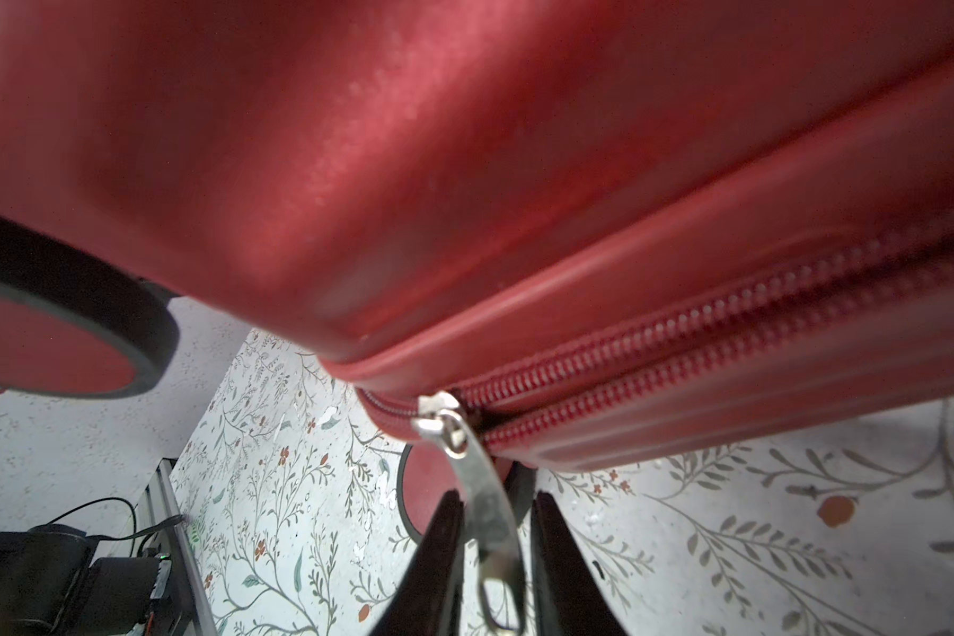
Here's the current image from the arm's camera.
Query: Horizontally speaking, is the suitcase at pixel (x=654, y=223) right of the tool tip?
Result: yes
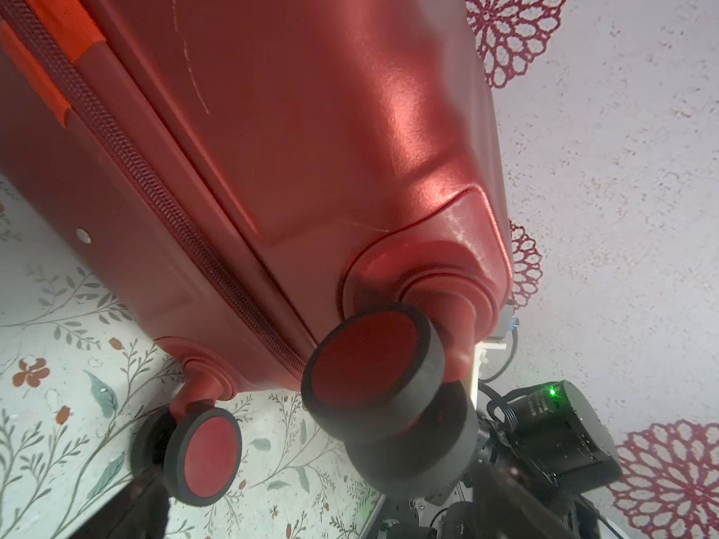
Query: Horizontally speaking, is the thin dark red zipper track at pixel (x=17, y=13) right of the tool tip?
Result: no
